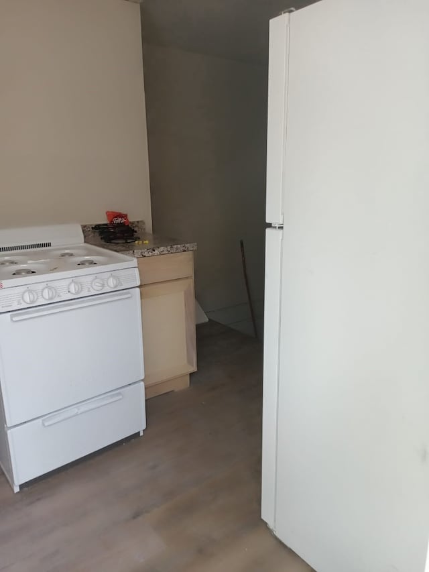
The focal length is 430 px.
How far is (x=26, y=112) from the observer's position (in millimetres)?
2283

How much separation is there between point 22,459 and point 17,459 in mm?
21

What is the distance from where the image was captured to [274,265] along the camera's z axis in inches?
52.7

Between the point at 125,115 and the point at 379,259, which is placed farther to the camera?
the point at 125,115

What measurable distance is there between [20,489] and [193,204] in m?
2.58

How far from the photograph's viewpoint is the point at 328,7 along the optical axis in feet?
3.46

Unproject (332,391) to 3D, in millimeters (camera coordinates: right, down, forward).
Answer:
(335, 298, 1221)

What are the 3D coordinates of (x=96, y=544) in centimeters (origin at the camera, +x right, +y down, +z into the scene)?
(-41, 91, 152)

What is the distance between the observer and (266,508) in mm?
1542

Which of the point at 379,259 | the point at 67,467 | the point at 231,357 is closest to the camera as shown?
the point at 379,259

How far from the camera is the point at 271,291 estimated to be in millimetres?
1360

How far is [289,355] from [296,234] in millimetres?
375

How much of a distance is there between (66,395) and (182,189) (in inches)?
89.5

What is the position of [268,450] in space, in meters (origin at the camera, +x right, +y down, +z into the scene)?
(0.19, 0.57, 1.49)

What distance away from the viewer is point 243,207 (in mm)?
4137

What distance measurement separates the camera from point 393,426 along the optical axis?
1073 mm

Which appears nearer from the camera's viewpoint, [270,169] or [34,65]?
[270,169]

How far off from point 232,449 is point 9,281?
123cm

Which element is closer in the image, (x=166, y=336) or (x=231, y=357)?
(x=166, y=336)

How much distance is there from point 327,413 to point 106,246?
58.7 inches

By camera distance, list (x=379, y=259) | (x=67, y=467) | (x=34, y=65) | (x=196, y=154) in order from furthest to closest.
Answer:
(x=196, y=154) > (x=34, y=65) > (x=67, y=467) > (x=379, y=259)

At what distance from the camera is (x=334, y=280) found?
3.84 feet

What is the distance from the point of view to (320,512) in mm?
1318
